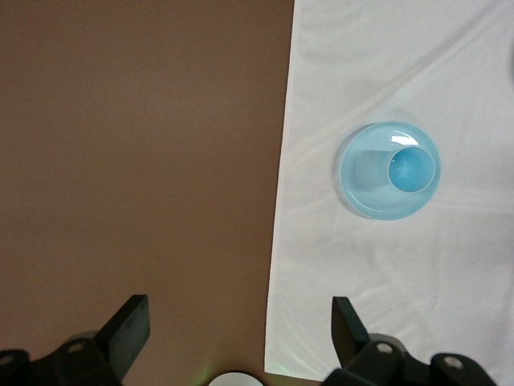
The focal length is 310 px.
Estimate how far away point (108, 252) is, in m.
0.652
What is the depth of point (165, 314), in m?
0.668
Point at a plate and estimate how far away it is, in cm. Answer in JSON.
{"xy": [361, 179], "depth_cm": 59.1}
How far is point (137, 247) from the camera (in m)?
0.646
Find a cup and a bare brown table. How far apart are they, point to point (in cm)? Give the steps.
Cup: pixel (411, 169), depth ≈ 55.2 cm
Bare brown table: pixel (242, 322), depth ≈ 66.0 cm
Offset across the image ≈ 44.2 cm
Depth offset = 66.0 − 55.2 = 10.8 cm
Straight-line distance = √(offset across the image² + depth offset²) = √(44.2² + 10.8²) = 45.5 cm
